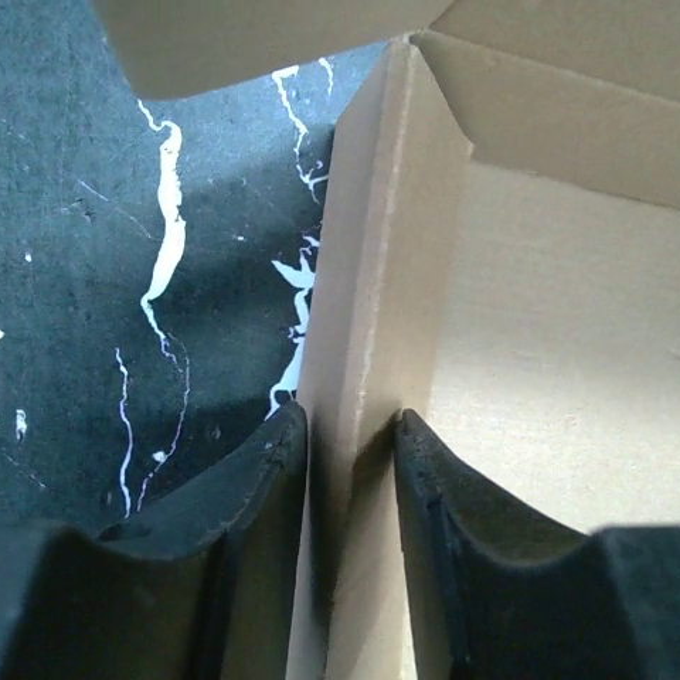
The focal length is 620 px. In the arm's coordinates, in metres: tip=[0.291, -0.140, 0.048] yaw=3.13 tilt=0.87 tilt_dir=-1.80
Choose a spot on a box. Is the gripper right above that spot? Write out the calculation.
Box: at (645, 255)
Going straight down, the gripper lands at: (347, 418)
Gap right in the image ≈ 0.107 m
Gap up in the image ≈ 0.046 m
Image right, in the arm's axes = (cos(yaw), sin(yaw)) = (cos(3.13), sin(3.13)) = (-1.000, 0.012)
Image up, in the arm's axes = (-sin(yaw), cos(yaw)) = (-0.012, -1.000)
Move = gap right × image right + gap up × image up = 0.107 × (-1.000, 0.012) + 0.046 × (-0.012, -1.000) = (-0.108, -0.045) m
Target = tip + move = (0.291, -0.140) + (-0.108, -0.045) = (0.183, -0.185) m
Distance to move = √((-0.108)² + (-0.045)²) = 0.117 m
Lined up (within 0.02 m)? 0.117 ≥ 0.02, so no
